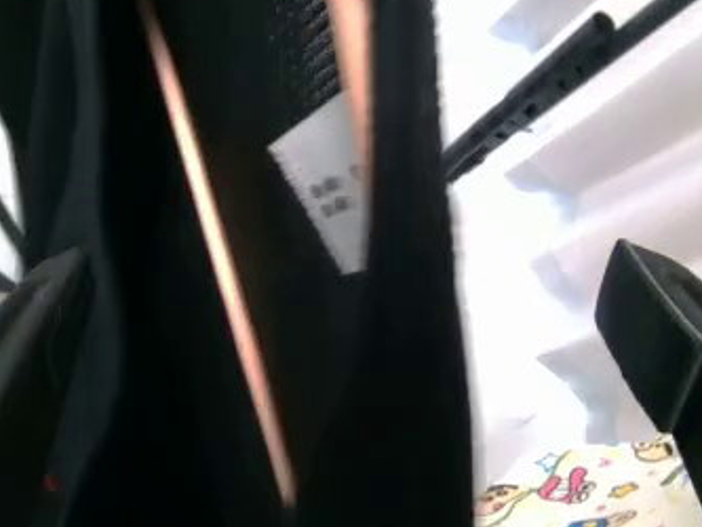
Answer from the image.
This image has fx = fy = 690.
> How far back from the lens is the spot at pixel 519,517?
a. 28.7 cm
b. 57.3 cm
b.
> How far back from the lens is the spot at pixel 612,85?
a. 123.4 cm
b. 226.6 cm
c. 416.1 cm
a.
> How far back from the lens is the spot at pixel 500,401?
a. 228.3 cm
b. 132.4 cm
b.
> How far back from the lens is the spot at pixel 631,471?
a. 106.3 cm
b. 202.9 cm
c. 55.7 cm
c.
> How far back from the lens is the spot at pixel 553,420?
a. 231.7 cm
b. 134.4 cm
b.
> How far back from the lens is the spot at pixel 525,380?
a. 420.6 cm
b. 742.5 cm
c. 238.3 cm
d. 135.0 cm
d.
